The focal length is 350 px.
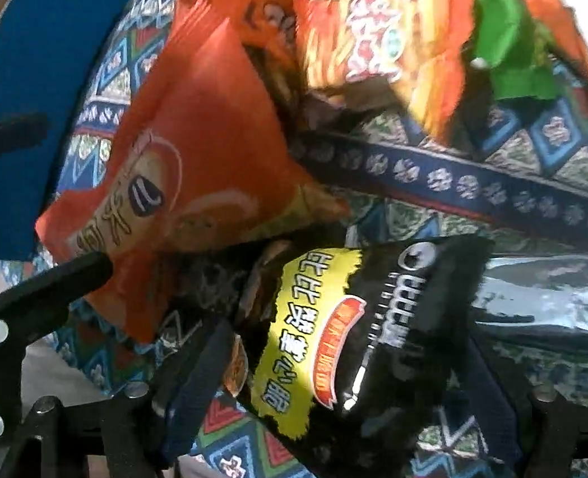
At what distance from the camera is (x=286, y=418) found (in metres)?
0.098

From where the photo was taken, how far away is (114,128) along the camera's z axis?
0.669 feet

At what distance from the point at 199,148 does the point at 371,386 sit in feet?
0.290

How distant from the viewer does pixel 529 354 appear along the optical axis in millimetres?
121

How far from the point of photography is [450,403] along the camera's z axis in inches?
5.00

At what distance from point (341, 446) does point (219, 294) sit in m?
0.110

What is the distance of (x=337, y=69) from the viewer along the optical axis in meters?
0.117

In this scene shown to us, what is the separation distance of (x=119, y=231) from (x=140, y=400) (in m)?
0.064

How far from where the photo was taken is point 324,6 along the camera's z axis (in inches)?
4.71

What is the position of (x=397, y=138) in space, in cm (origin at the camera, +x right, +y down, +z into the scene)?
(4.9, -4.9, 15.8)

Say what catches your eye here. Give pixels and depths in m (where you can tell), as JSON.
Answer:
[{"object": "yellow label panel", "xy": [300, 346], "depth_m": 0.104}, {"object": "green-edged bag", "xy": [503, 22], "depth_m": 0.088}, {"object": "silver foil packet", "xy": [564, 302]}]

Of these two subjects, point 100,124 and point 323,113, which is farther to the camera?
point 100,124

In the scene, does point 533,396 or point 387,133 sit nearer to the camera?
point 533,396

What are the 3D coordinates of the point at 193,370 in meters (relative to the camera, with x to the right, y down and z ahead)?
(-0.027, 0.034, 0.084)

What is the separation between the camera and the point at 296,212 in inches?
5.05

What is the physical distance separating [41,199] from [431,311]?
1.054ft

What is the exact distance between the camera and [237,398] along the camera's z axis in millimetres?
118

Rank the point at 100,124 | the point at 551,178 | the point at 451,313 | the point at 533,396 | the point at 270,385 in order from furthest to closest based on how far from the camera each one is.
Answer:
1. the point at 100,124
2. the point at 551,178
3. the point at 270,385
4. the point at 451,313
5. the point at 533,396
